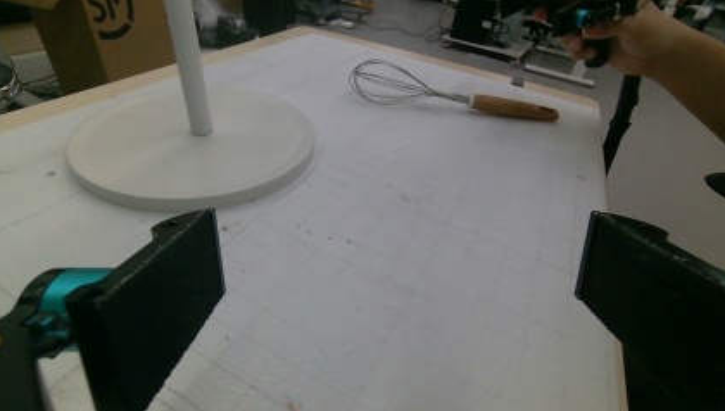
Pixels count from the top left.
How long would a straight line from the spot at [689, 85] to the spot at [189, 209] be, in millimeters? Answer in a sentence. The Euclidean distance from the spot at [689, 85] to the spot at [189, 209] measures 518 mm.
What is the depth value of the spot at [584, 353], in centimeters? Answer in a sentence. The spot at [584, 353] is at a depth of 21.9 cm.
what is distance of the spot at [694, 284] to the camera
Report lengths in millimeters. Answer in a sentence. The spot at [694, 284] has a depth from the camera of 66 mm.
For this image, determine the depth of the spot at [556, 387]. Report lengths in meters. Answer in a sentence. Measured from the camera, the spot at [556, 387] is 0.200 m away.
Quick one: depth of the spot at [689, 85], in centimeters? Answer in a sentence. The spot at [689, 85] is at a depth of 40.5 cm.
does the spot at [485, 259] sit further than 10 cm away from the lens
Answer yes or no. yes
